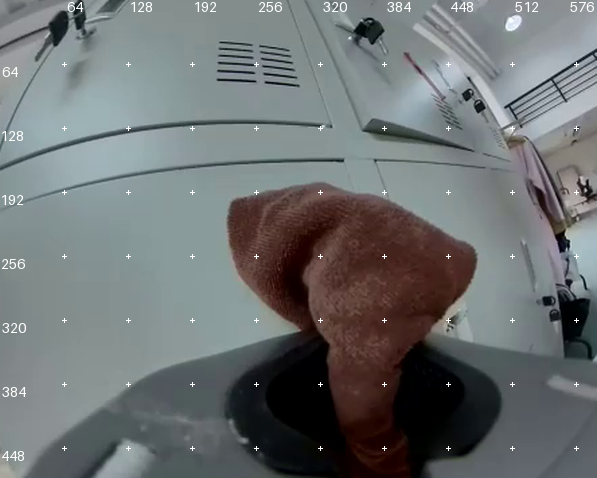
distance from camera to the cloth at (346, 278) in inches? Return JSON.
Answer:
{"estimate_in": 2.7}
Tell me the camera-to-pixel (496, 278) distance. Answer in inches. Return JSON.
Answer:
{"estimate_in": 6.7}
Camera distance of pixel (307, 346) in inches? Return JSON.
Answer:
{"estimate_in": 3.0}
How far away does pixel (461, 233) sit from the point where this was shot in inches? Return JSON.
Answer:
{"estimate_in": 6.6}
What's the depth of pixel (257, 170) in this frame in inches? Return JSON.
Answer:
{"estimate_in": 4.9}
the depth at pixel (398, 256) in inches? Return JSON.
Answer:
{"estimate_in": 2.5}
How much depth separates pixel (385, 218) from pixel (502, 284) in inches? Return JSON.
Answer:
{"estimate_in": 3.9}
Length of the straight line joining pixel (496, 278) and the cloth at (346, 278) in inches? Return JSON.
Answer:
{"estimate_in": 9.5}
